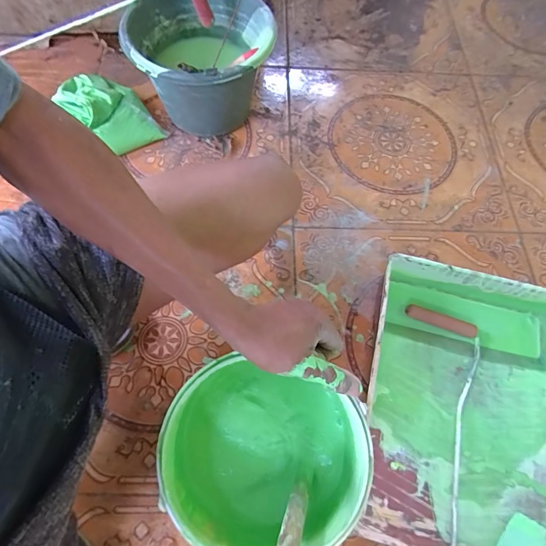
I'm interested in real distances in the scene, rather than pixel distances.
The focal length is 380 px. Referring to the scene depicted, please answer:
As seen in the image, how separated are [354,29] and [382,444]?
2.934 ft

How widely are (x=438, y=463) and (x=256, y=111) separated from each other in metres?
0.690

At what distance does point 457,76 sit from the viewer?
0.859m

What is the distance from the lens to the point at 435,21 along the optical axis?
3.078ft

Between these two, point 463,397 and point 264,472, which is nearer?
point 264,472

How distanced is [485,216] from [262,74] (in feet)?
1.796

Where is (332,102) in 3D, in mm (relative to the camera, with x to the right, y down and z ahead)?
(122, -351, 790)

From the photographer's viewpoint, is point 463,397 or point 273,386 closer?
point 273,386

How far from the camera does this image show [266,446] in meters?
0.414

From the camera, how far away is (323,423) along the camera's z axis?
0.433 m

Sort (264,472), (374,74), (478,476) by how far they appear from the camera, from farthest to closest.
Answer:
(374,74) → (478,476) → (264,472)

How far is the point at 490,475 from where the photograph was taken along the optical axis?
1.627 feet

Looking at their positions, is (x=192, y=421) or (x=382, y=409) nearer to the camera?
(x=192, y=421)

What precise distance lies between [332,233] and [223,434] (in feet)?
1.252

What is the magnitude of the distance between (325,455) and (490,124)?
2.437 ft

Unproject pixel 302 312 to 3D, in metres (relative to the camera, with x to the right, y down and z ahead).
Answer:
(0.027, 0.036, 0.345)

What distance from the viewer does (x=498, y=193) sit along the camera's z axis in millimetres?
723

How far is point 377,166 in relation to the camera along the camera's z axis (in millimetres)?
731

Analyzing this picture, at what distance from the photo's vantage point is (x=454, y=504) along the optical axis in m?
0.468

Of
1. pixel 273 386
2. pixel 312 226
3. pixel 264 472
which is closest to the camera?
pixel 264 472

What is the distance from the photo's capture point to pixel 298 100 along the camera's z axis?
796 mm

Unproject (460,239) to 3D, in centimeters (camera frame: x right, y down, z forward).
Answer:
(32.8, -5.8, 67.3)

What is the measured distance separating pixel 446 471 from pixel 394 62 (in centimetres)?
82.2
